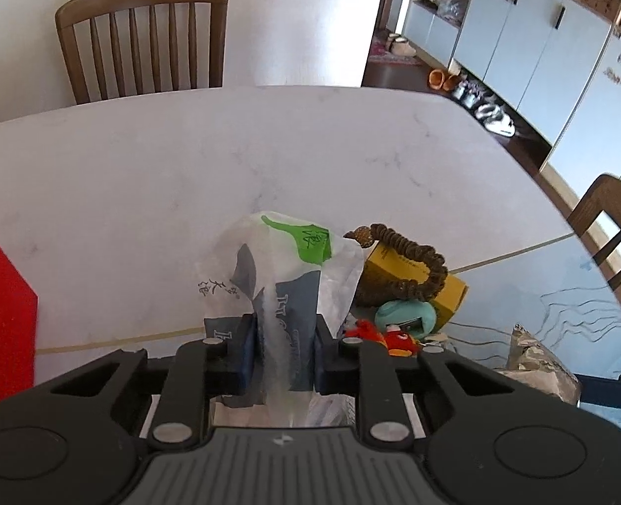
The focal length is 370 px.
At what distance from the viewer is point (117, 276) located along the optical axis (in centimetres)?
23.7

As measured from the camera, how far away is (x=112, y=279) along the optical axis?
0.235m

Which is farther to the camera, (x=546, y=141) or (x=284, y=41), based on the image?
(x=546, y=141)

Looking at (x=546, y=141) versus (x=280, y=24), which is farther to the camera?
(x=546, y=141)

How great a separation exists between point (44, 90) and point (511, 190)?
1.181 metres

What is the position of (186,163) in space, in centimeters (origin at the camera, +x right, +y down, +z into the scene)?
(-11.1, -8.0, 31.5)

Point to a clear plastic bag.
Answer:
(286, 281)

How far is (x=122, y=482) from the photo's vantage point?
4.5 centimetres

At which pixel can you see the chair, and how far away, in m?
(142, 39), 0.798 m

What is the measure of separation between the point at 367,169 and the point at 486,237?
0.430 feet

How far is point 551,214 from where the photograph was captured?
0.364 metres

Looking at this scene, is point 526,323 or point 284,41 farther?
point 284,41

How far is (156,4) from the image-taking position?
72.0cm

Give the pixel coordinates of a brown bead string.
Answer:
(435, 282)

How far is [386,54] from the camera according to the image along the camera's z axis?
7.780ft

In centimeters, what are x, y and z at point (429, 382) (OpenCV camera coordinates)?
(3.0, 3.3, 8.6)

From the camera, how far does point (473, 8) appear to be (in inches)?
71.80

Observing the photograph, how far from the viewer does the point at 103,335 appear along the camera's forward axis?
21.0 cm

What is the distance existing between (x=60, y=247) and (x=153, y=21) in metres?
0.834

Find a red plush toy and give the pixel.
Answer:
(395, 341)

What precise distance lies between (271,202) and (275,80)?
984 mm
